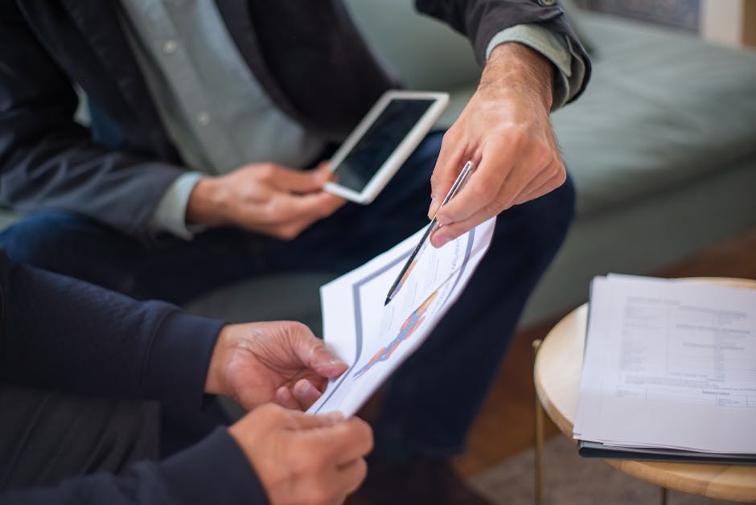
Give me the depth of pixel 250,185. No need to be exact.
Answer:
approx. 1.6 metres
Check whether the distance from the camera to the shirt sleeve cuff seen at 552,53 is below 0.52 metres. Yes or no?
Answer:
no
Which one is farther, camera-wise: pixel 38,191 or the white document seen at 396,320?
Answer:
pixel 38,191
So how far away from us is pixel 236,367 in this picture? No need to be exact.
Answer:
approx. 1.2 metres
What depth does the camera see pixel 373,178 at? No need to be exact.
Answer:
approx. 1.6 metres
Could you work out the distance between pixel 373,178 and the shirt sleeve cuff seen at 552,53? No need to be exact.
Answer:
approx. 0.4 metres
